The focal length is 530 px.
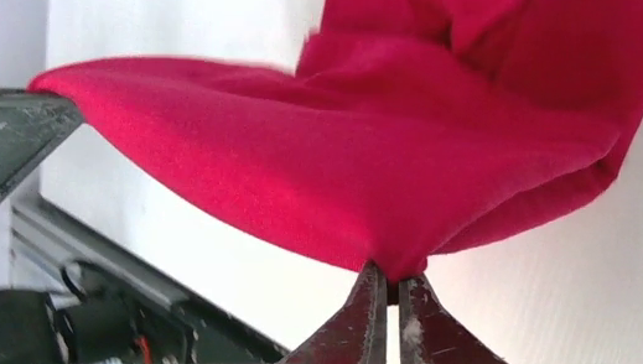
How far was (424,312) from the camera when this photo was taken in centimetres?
10.0

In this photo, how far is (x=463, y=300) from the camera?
0.985 ft

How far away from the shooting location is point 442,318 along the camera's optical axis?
0.313 feet

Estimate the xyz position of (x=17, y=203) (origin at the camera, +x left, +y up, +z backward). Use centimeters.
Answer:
(38.4, -3.0, -73.9)

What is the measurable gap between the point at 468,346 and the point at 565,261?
203mm

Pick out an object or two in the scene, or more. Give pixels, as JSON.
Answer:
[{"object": "red cloth", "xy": [363, 172]}]

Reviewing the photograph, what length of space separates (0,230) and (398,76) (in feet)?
2.213

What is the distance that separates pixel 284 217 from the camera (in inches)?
6.49

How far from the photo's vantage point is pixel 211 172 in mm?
181

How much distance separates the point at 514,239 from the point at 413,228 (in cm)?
16.1

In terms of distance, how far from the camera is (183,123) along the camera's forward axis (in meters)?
0.195

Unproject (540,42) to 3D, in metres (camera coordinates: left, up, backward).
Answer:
(-0.105, 0.067, -0.247)

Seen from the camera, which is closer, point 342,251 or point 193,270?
point 342,251

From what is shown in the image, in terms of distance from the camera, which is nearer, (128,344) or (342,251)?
(342,251)

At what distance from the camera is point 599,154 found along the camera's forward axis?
8.61 inches

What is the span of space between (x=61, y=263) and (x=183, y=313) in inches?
9.88

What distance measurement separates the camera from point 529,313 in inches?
10.71

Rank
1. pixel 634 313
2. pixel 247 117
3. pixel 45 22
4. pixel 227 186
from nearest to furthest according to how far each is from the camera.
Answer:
pixel 227 186
pixel 247 117
pixel 634 313
pixel 45 22
